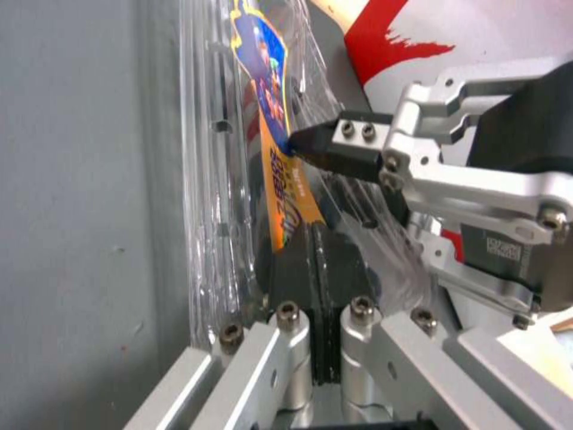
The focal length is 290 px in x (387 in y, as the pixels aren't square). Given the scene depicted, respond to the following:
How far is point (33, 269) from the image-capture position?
84 mm

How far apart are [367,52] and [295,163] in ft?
0.712

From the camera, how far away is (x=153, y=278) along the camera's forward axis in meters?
0.107

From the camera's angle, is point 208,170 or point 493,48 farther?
point 493,48

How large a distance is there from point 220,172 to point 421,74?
0.229 meters

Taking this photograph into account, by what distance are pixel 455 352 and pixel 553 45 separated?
215 mm

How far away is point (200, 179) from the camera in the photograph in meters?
0.125

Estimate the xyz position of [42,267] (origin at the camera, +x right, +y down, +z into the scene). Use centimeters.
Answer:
(-7.2, 1.1, 8.5)

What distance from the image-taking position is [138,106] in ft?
0.397

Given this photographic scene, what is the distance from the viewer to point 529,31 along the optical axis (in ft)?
0.680

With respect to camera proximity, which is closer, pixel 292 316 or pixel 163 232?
pixel 292 316

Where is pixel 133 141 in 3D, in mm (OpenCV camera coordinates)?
(-61, -22, 115)

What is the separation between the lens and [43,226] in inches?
3.48

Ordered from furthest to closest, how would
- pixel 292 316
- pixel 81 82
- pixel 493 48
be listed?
pixel 493 48, pixel 81 82, pixel 292 316

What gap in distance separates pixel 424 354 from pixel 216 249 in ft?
0.266

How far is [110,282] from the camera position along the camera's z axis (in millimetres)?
97

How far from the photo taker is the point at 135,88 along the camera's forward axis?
0.122 m

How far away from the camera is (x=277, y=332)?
7.8cm

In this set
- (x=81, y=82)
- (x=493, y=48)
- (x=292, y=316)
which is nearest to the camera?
(x=292, y=316)

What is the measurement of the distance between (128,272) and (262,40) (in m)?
0.115

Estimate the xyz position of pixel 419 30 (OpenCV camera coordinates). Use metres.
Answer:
(0.125, -0.131, 0.273)

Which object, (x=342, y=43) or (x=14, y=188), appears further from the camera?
(x=342, y=43)

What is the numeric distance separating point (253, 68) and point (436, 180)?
9.8 cm
